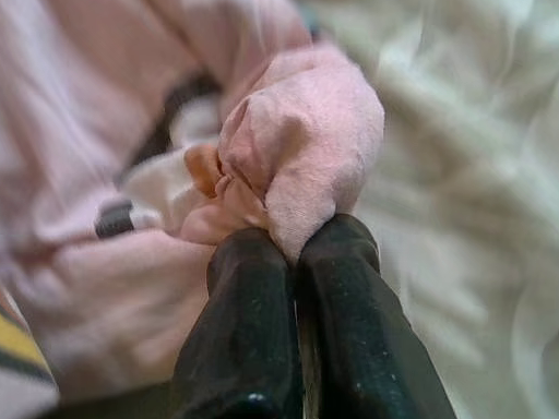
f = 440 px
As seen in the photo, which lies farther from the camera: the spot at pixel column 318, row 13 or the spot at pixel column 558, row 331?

the spot at pixel column 318, row 13

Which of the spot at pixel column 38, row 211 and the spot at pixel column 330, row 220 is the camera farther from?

the spot at pixel column 38, row 211

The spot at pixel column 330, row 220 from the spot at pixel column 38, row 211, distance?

approx. 8.3 centimeters

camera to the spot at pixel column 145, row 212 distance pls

approx. 12.1 centimeters

